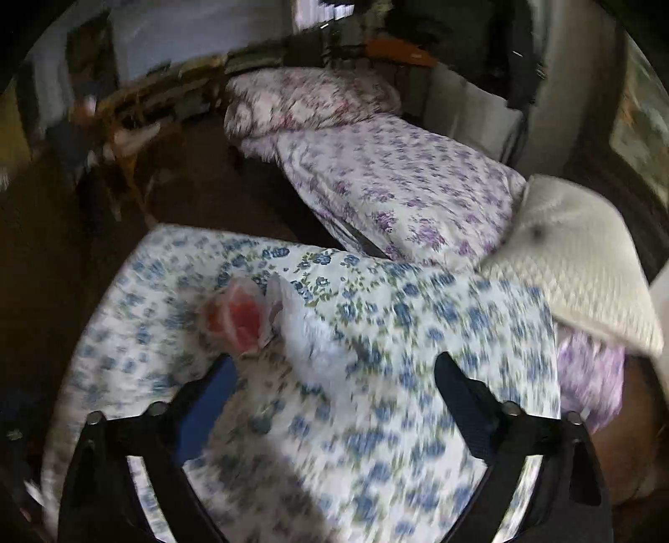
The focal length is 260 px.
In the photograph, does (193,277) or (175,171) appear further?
(175,171)

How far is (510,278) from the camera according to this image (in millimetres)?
369

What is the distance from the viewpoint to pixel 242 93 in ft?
2.645

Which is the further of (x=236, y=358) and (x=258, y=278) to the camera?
(x=258, y=278)

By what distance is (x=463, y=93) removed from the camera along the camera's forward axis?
87.9 centimetres

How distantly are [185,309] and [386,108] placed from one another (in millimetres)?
1301

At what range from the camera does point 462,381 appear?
0.280 feet

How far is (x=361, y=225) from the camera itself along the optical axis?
56.2 cm

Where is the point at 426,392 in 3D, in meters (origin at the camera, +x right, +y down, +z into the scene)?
(0.067, 0.079, 0.171)

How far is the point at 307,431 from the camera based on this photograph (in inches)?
6.06

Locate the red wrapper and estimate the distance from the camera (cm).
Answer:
[238,318], 15.9 cm

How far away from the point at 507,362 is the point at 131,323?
1.159ft

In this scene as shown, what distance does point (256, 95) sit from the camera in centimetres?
77.1

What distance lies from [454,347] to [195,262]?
0.258 m

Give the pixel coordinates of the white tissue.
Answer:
[310,330]

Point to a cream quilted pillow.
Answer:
(586, 259)

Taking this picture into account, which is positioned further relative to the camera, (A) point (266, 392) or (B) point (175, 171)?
(B) point (175, 171)

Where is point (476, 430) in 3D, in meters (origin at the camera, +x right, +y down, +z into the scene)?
(0.048, 0.050, 0.068)

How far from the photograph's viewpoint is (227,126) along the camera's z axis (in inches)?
39.04

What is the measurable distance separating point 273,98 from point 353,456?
1100 mm
